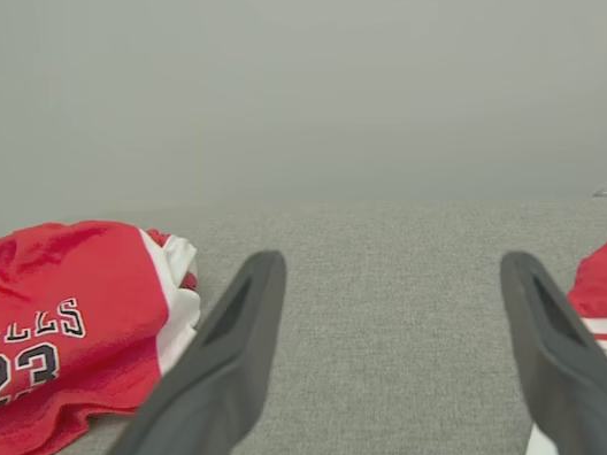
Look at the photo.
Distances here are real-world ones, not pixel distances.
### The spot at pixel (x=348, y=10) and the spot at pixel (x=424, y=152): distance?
about 197 millimetres

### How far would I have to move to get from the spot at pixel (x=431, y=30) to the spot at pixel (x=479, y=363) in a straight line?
about 493 millimetres

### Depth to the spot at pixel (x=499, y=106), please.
about 673 millimetres

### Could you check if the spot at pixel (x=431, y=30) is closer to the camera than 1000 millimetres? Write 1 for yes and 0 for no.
1

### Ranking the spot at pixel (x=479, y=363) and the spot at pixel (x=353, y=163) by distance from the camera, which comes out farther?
the spot at pixel (x=353, y=163)

